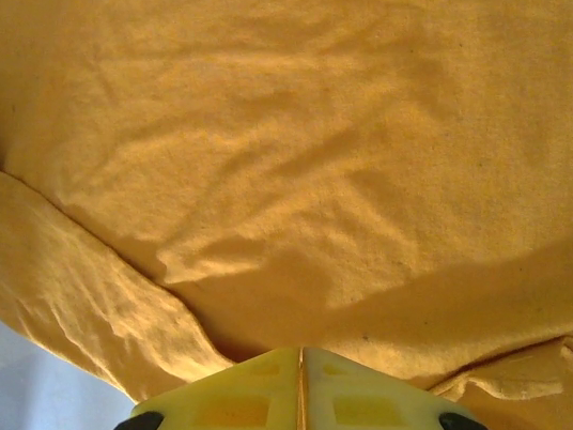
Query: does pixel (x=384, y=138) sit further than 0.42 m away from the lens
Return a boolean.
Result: false
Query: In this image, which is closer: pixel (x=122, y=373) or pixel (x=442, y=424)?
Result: pixel (x=442, y=424)
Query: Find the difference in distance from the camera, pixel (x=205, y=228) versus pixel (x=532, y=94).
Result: around 0.086 m
